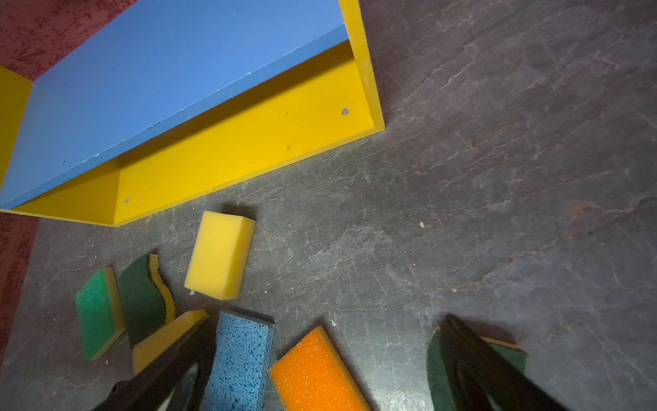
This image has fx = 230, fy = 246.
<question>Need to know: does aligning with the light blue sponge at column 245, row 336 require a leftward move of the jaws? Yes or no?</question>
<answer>Yes</answer>
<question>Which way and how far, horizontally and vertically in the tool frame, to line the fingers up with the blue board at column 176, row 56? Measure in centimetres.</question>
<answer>Left 14.9 centimetres, up 10.6 centimetres</answer>
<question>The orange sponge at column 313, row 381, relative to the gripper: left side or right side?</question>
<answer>Left</answer>
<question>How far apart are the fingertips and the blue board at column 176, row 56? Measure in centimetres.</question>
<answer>Approximately 27.2 centimetres</answer>
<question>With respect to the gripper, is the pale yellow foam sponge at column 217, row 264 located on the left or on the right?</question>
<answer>Left</answer>
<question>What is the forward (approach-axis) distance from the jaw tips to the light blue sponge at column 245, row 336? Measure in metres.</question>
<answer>Approximately 0.117 metres</answer>
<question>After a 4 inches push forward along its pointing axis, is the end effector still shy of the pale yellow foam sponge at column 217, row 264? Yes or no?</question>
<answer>Yes</answer>
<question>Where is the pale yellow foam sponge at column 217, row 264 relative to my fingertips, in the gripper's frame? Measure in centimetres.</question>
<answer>Left 13.8 centimetres, down 11.1 centimetres, forward 16.6 centimetres</answer>
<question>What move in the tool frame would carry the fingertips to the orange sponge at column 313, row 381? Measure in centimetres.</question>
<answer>Left 1.2 centimetres, down 16.4 centimetres, forward 6.8 centimetres</answer>
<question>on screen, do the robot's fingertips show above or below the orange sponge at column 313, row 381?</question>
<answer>Above</answer>
